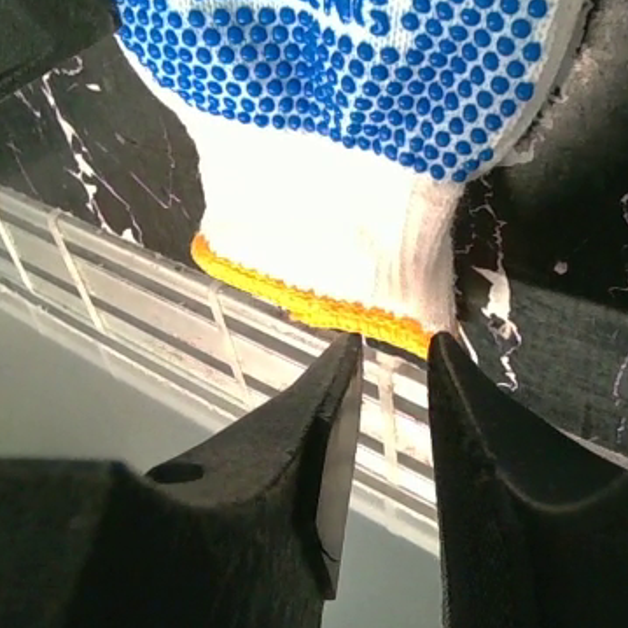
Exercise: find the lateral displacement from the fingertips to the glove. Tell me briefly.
0.8 centimetres left, roughly.

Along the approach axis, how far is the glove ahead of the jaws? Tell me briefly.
The glove: 2.9 centimetres.

